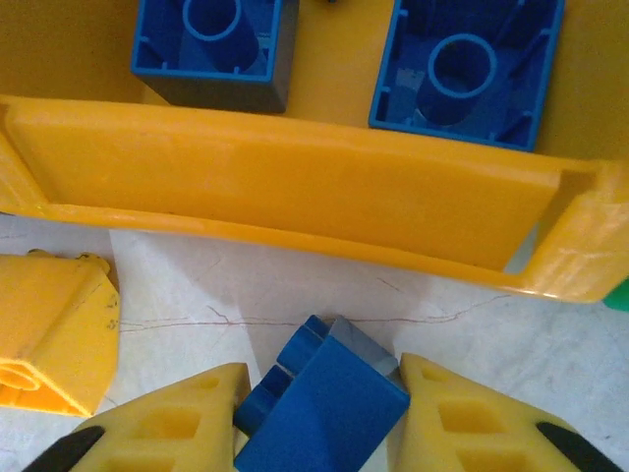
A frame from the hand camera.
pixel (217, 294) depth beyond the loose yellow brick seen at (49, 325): 0.021 metres
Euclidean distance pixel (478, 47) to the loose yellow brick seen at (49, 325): 0.110 metres
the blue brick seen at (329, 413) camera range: 0.069 metres
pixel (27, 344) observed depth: 0.083 metres
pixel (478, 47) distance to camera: 0.076 metres
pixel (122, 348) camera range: 0.111 metres
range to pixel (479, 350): 0.097 metres
